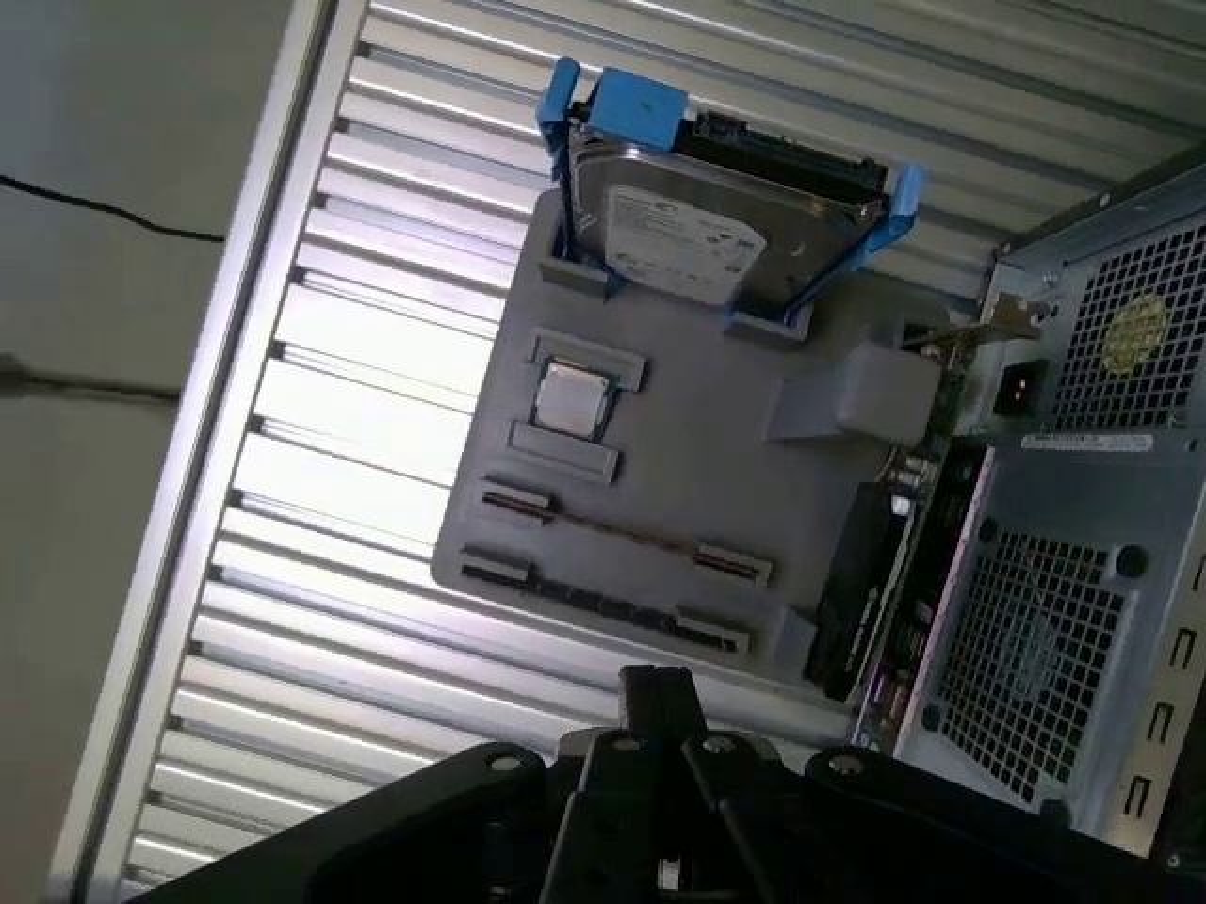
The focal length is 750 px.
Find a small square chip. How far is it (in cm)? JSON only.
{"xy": [571, 400], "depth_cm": 36.1}
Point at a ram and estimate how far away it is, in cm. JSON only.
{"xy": [622, 532], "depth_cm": 36.7}
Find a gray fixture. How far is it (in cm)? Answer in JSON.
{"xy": [679, 471], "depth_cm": 37.0}
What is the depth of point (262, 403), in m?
0.376
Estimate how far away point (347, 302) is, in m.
0.376
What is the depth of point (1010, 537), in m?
0.292
